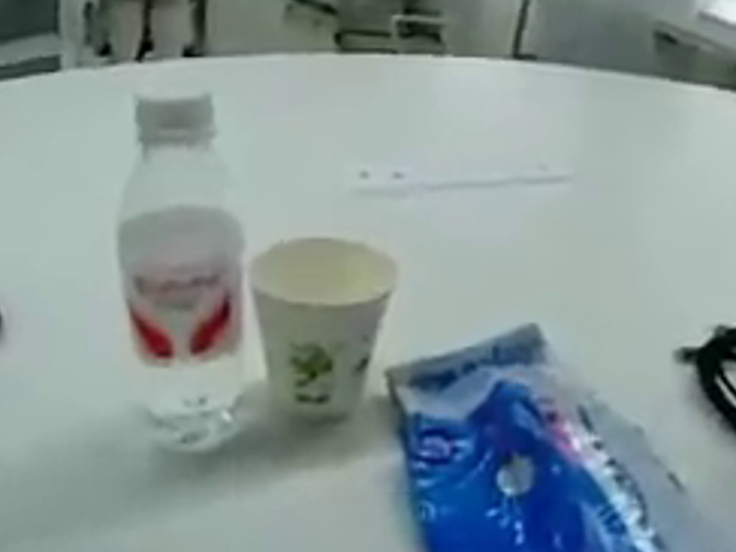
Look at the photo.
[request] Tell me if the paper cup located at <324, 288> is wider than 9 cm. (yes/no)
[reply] No
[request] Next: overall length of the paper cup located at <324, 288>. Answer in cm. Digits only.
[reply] 9.5
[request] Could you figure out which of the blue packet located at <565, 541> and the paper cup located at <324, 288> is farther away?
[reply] paper cup
